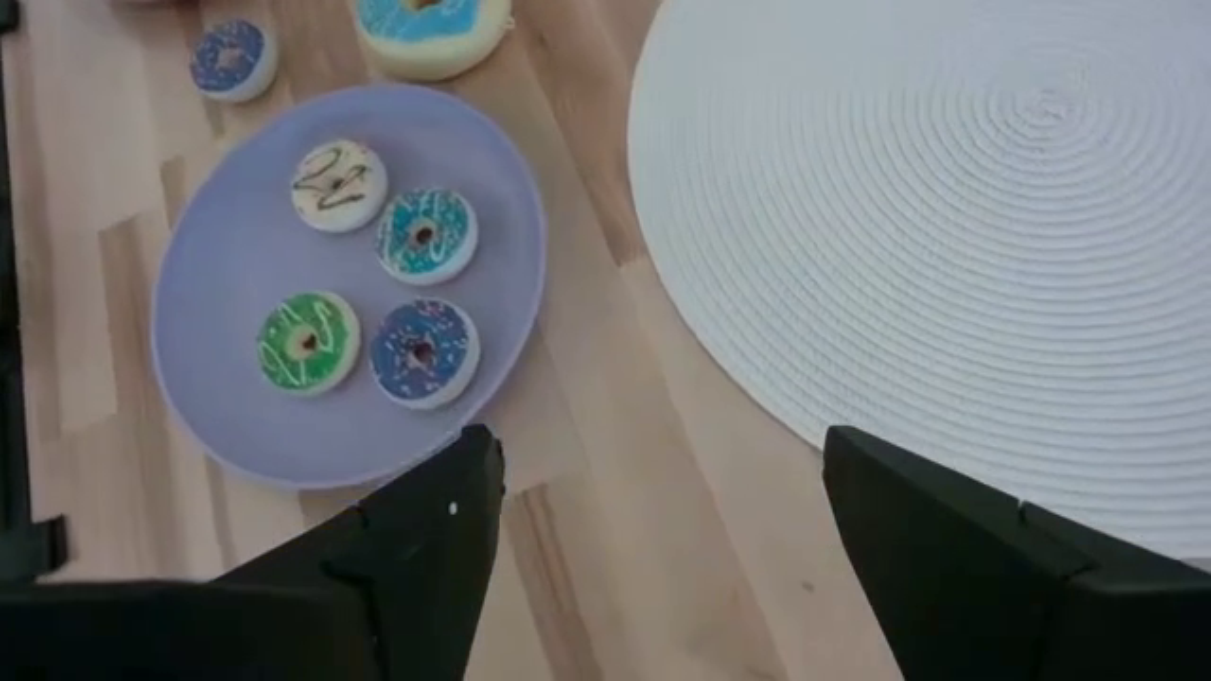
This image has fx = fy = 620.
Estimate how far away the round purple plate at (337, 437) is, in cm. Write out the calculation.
Real size ~ 19.2 cm
Edge pixels: (189, 429), (511, 145)
Apparent size = sqrt((511 - 189)**2 + (429 - 145)**2) = 429 px
Distance = focal length * real size / apparent size = 620 * 19.2 / 429 = 27.7 cm
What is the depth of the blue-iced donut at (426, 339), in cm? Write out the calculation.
Real size ~ 4.7 cm
Edge pixels: (401, 402), (450, 304)
Apparent size = sqrt((450 - 401)**2 + (402 - 304)**2) = 110 px
Distance = focal length * real size / apparent size = 620 * 4.7 / 110 = 26.5 cm
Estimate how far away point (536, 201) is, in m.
0.272
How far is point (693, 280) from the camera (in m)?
0.275
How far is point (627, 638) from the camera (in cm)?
24.1
